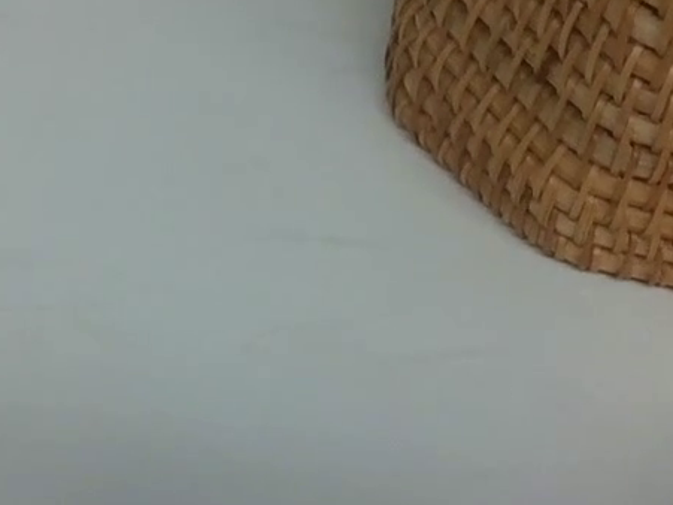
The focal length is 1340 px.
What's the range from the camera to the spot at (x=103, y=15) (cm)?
That's 33.1 centimeters.
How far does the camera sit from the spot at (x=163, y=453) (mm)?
The spot at (x=163, y=453) sits about 243 millimeters away.
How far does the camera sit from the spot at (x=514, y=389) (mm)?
The depth is 272 millimeters.
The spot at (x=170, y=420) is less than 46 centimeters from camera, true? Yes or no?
yes
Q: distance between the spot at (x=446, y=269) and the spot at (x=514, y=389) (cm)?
It comes to 3.4 centimeters.
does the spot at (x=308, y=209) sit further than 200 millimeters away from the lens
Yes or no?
yes
